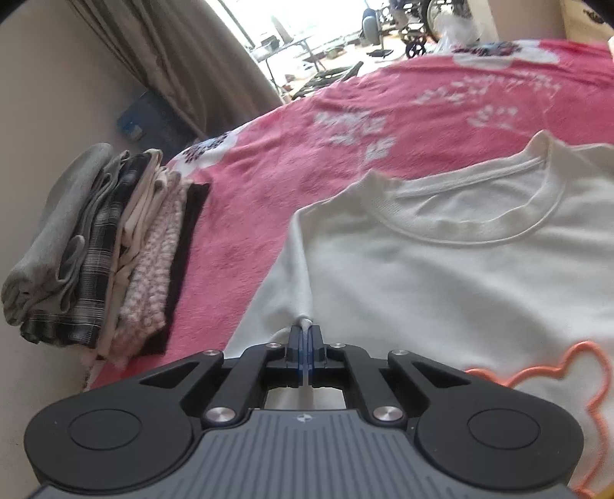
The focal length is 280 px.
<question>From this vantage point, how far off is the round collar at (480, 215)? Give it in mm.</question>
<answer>183</answer>
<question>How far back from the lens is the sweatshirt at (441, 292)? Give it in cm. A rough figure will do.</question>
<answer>17</answer>
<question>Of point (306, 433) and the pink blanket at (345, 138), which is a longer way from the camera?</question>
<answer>pink blanket at (345, 138)</answer>
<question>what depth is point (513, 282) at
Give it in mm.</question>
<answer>143</answer>
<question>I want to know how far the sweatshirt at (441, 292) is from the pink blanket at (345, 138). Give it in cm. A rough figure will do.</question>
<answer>23</answer>
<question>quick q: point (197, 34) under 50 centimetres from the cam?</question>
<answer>no</answer>
